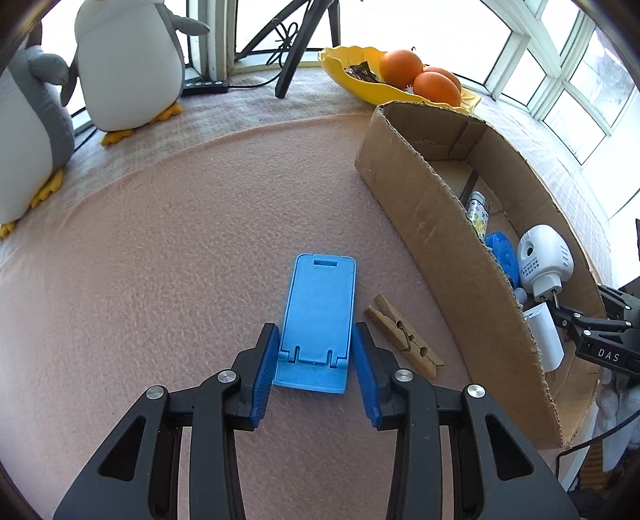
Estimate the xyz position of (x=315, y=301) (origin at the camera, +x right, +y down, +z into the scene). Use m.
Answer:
(0.000, 0.018, 0.126)

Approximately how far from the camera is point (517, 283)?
15.1 centimetres

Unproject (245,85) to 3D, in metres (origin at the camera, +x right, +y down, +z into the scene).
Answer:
(-0.093, -0.241, 0.253)

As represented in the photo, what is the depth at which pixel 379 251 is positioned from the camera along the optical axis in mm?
160

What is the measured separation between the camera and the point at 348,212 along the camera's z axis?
17.1cm

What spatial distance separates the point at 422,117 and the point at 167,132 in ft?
0.80

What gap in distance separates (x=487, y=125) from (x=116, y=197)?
0.36m

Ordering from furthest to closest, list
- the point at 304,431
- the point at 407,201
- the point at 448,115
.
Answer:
1. the point at 448,115
2. the point at 407,201
3. the point at 304,431

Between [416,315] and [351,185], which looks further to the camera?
[351,185]

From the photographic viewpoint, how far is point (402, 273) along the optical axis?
15.5 centimetres

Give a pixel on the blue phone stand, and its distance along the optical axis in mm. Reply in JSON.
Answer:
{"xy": [318, 316], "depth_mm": 121}

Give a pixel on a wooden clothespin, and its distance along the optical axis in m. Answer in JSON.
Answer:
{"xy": [403, 336], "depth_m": 0.126}

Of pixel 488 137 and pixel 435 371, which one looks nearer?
pixel 435 371

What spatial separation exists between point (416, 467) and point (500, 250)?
0.17m

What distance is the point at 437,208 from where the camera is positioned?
0.382ft

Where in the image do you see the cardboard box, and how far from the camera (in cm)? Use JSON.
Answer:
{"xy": [423, 208], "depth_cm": 12.8}

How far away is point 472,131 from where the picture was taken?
191 millimetres

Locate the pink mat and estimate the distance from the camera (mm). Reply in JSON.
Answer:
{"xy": [160, 260], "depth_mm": 134}

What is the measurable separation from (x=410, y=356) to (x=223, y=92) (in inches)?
13.44

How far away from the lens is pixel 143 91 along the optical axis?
0.16 meters

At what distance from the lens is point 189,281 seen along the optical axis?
13.2cm
